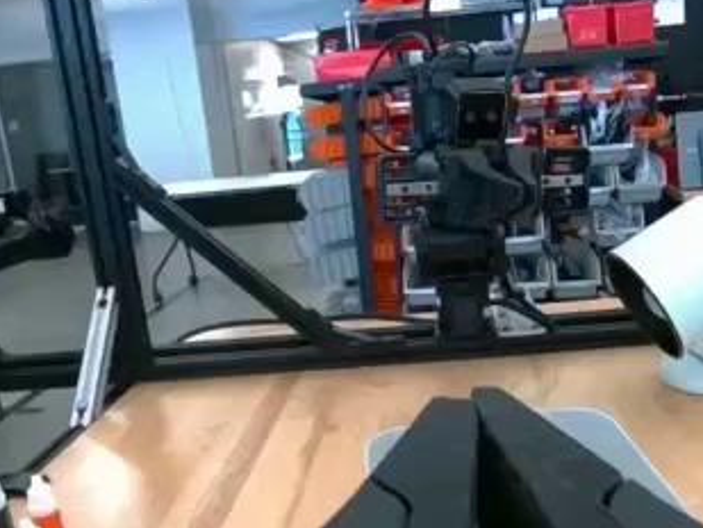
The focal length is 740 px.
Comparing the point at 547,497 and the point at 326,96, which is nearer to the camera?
the point at 547,497

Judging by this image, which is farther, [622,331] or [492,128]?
[622,331]

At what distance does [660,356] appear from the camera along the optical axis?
2.287ft

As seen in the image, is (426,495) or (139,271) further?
(139,271)

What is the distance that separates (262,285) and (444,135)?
0.845 ft

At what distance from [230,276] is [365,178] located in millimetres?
1866

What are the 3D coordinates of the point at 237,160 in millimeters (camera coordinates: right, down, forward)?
(-716, -659, 4801)

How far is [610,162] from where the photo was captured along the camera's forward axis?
2207 millimetres

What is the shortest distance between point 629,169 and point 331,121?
3.444 ft

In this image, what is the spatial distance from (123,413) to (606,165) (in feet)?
6.06

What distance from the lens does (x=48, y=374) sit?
0.84m

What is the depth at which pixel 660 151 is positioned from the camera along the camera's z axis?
223.7cm

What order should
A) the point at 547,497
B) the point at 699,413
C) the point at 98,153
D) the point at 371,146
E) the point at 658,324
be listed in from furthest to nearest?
the point at 371,146, the point at 98,153, the point at 658,324, the point at 699,413, the point at 547,497

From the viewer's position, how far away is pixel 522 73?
7.445 feet

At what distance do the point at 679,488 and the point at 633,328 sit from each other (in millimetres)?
293

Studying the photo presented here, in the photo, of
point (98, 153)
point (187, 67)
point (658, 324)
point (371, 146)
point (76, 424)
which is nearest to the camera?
point (658, 324)

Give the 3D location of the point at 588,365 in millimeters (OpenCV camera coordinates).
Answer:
(231, 99, 701)

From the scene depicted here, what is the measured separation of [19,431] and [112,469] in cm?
272.6

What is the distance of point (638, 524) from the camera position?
0.06 metres

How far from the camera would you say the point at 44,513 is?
493mm

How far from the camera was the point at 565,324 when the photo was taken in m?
0.79

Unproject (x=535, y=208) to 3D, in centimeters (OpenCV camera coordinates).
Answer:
(14.7, -4.4, 57.8)

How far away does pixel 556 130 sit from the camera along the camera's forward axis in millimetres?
2256
